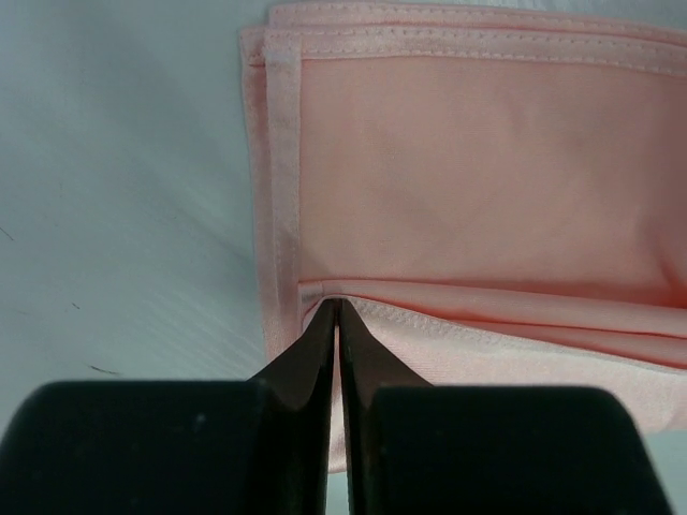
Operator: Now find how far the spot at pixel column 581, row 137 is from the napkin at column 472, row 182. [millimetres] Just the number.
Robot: 38
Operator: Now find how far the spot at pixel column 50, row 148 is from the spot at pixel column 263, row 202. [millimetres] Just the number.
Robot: 62
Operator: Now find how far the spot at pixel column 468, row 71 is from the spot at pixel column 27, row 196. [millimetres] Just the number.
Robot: 137
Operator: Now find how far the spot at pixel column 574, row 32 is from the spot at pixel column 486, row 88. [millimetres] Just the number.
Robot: 29
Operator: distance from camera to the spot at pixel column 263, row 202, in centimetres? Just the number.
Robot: 13.3
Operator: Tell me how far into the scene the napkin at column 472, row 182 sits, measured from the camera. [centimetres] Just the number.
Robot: 13.9
